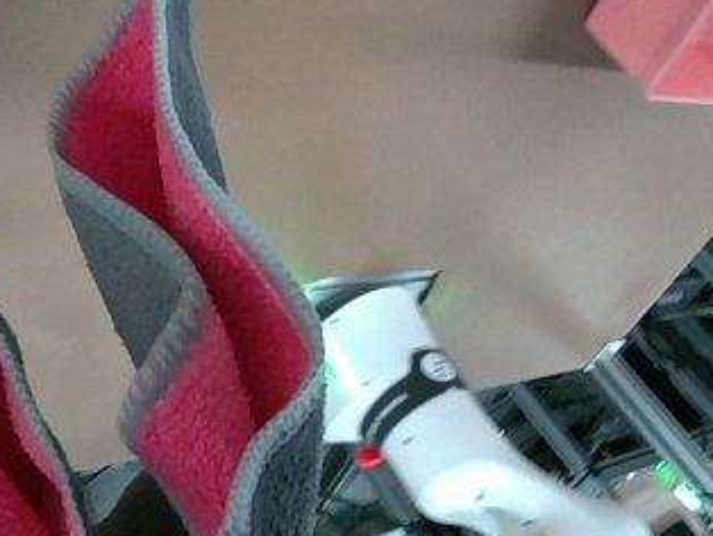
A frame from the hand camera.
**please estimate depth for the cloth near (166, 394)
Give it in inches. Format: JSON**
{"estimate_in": 6.0}

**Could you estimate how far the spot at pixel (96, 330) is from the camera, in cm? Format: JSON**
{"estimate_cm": 79.3}

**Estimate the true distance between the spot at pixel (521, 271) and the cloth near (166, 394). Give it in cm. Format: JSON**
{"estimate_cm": 105.9}

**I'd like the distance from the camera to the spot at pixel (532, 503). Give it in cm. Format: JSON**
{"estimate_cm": 88.1}

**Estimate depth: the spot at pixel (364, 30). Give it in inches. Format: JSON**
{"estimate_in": 28.0}

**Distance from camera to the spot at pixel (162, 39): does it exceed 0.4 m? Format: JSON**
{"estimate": false}

